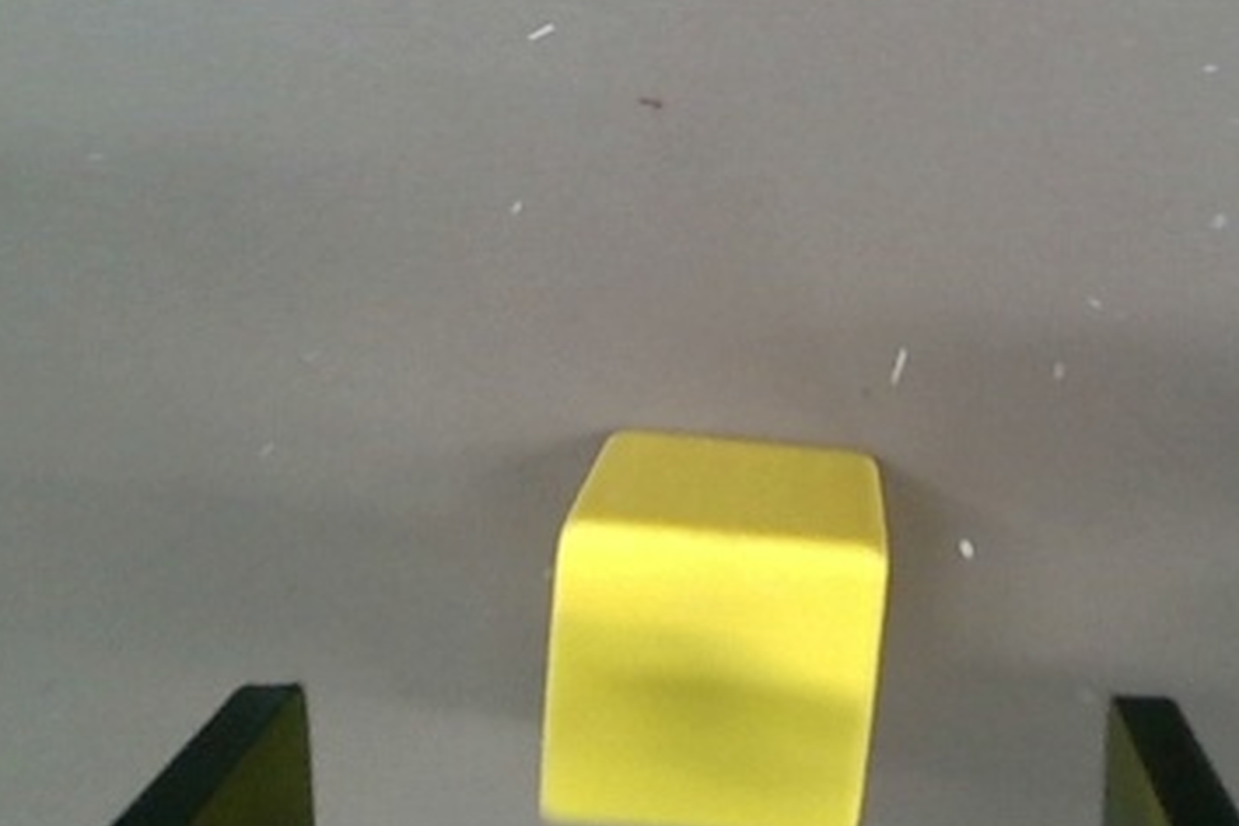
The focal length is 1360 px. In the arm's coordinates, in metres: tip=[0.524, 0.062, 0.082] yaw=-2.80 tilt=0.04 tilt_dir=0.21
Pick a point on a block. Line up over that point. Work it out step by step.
Block: at (719, 579)
Where the gripper would land: (746, 603)
Offset right in the image: about -0.004 m
Offset up in the image: about 0.004 m
Image right, in the arm's axes = (cos(yaw), sin(yaw)) = (cos(-2.80), sin(-2.80)) = (-0.942, -0.335)
Image up, in the arm's axes = (-sin(yaw), cos(yaw)) = (0.335, -0.942)
Move = offset right * image right + offset up * image up = -0.004 * (-0.942, -0.335) + 0.004 * (0.335, -0.942) = (0.005, -0.002) m
New position = tip + move = (0.524, 0.062) + (0.005, -0.002) = (0.529, 0.060) m
Distance to move = sqrt(0.005^2 + (-0.002)^2) = 0.005 m
Lined up already (within 0.02 m)? 0.005 < 0.02, so yes
